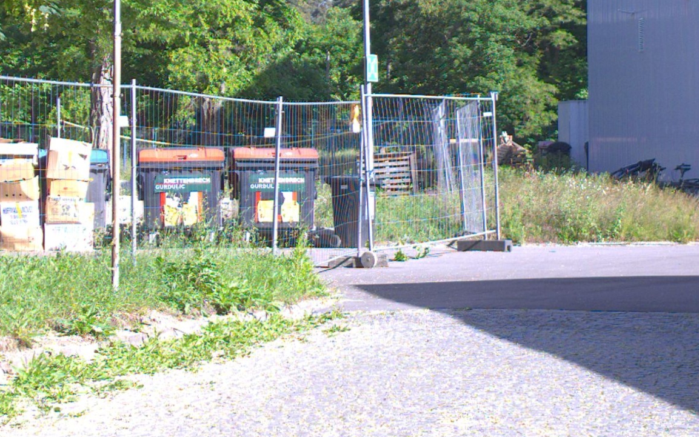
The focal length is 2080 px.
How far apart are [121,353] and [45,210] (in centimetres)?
1438

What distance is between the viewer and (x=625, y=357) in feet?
47.1

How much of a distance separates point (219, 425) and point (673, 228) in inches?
832

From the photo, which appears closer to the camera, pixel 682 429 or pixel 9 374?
pixel 682 429

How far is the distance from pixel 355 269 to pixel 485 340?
27.7 feet

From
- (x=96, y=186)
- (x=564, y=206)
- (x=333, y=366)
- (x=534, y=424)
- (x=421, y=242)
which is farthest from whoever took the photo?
(x=564, y=206)

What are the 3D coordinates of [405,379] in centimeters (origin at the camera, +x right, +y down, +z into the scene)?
(35, 101, 1310)

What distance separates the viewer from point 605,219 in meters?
31.1

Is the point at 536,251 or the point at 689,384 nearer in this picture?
the point at 689,384

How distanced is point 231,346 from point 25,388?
265 cm

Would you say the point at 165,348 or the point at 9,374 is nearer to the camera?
the point at 9,374

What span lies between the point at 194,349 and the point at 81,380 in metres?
2.27

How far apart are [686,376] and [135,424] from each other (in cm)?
389

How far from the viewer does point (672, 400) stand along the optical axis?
39.5 ft

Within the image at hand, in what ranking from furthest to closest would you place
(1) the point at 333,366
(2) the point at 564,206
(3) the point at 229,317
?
(2) the point at 564,206, (3) the point at 229,317, (1) the point at 333,366

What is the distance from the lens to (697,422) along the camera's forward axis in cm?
1112

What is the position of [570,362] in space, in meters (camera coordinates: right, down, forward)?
(1.47, 0.95, 13.93)

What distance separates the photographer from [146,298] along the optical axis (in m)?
16.7

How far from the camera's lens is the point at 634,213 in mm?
30944

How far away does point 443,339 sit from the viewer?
51.6ft

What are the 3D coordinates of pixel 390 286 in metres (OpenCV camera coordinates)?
(0.43, 0.71, 21.73)

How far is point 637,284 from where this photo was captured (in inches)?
832

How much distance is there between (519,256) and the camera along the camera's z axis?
84.7 feet
